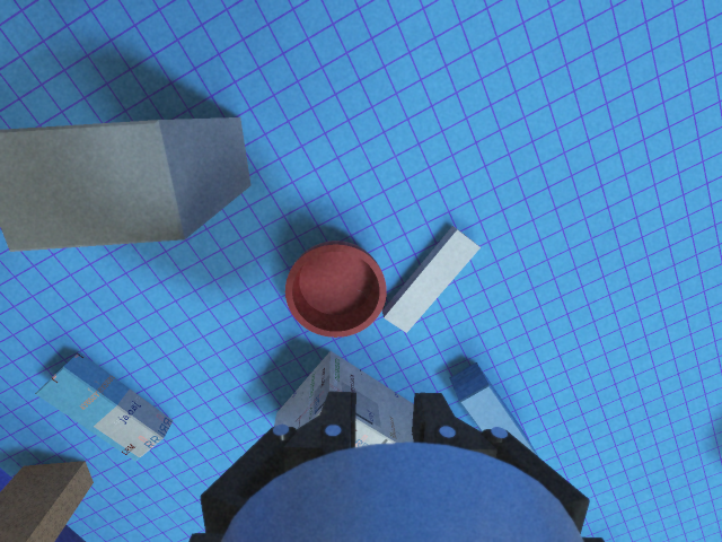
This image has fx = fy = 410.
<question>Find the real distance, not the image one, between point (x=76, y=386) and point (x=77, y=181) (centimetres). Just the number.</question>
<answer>17</answer>
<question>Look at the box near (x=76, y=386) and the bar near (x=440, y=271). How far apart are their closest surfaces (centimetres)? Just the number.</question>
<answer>15</answer>
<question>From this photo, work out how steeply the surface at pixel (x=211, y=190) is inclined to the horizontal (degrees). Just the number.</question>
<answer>90</answer>
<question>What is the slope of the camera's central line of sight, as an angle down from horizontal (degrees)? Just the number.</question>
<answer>69</answer>
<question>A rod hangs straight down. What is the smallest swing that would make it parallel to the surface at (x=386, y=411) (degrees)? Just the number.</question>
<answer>0</answer>
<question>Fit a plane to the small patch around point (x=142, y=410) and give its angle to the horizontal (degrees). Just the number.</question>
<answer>90</answer>
